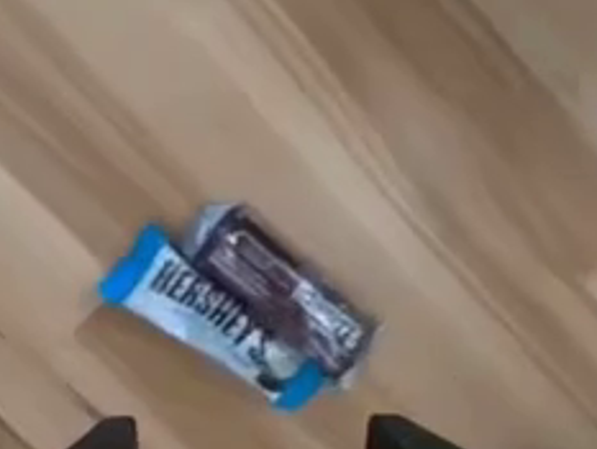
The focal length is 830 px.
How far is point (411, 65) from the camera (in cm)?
28.2
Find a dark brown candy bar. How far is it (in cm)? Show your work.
Pixel: (308, 316)
Endpoints: (199, 219), (359, 359)
Size in pixels = sqrt((359 - 199)^2 + (359 - 219)^2) = 213 px
Physical size: about 8.0 cm
Depth = focal length * physical size / size in pixels = 830 * 8.0 / 213 = 31.2 cm
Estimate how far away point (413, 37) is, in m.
0.28
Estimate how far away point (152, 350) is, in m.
0.34
